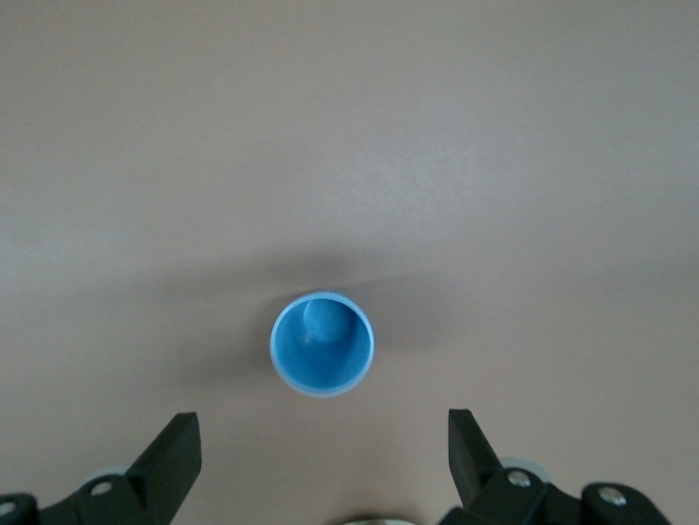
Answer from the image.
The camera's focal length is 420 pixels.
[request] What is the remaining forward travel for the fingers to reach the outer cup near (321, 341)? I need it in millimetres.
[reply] 270
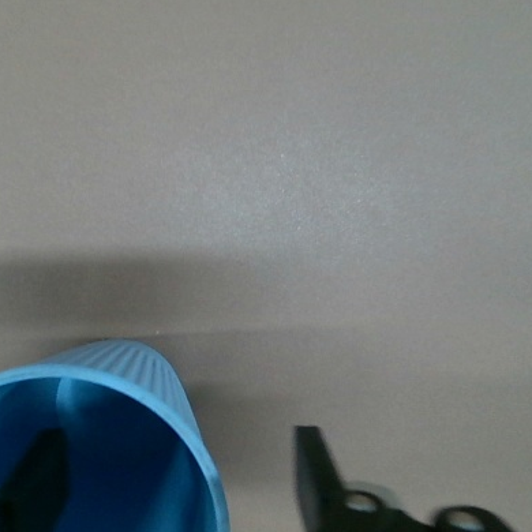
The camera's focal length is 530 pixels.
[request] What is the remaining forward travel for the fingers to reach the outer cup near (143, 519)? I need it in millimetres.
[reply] 22
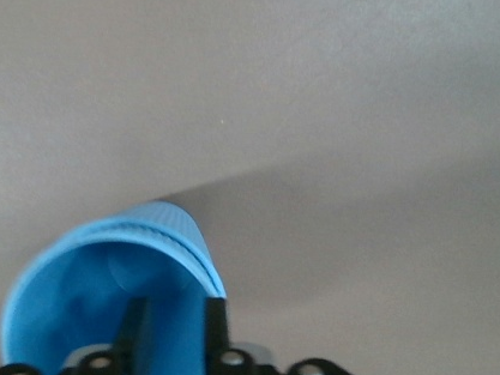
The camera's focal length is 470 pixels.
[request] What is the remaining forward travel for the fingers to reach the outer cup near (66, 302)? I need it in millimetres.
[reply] 47
